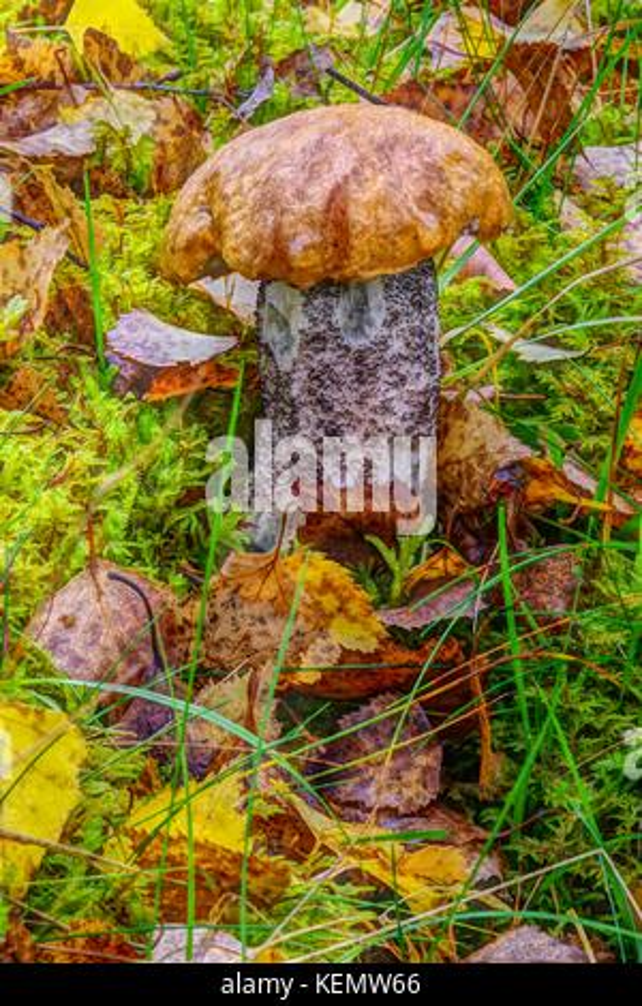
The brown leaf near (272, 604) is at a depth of 495 millimeters.
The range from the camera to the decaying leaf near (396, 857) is 439 millimeters.
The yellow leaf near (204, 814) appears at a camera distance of 430 millimeters.
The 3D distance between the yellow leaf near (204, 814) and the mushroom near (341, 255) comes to 143 millimeters.
